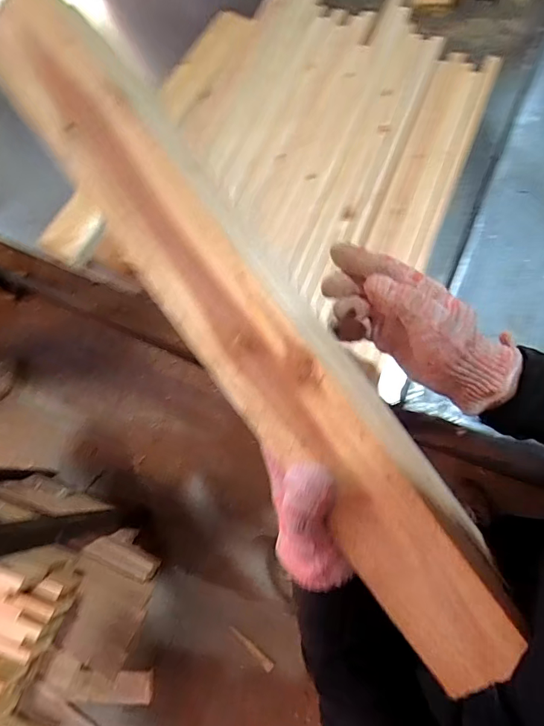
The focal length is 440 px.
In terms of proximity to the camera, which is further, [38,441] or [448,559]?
[38,441]

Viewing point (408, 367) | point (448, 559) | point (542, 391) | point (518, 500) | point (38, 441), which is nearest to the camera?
point (448, 559)

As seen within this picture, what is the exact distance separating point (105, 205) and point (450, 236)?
0.465 m

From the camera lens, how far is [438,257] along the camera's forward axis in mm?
578

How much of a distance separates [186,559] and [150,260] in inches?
42.77

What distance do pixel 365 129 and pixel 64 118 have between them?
443 mm

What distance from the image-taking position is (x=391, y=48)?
1.962 ft

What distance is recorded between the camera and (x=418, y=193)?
529mm

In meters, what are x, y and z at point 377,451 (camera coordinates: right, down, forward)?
(0.059, 0.050, 0.247)

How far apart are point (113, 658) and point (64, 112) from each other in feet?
3.553

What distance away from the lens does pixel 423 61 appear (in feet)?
1.930

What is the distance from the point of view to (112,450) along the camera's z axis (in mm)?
1234

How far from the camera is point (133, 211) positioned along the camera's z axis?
268 millimetres

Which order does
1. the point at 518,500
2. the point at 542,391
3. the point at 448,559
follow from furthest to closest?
the point at 518,500, the point at 542,391, the point at 448,559

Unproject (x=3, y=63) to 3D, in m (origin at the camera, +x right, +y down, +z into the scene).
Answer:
(-0.168, -0.187, 0.274)

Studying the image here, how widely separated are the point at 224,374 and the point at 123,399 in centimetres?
106.6

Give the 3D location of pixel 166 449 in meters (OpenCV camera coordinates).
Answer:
(-0.304, 0.250, 1.268)

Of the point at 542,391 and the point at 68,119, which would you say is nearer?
the point at 68,119

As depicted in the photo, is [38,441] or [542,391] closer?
[542,391]

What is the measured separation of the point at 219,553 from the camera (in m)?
1.192

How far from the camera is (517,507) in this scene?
1091mm

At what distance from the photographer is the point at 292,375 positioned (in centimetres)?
25.1

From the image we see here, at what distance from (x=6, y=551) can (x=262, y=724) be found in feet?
2.816
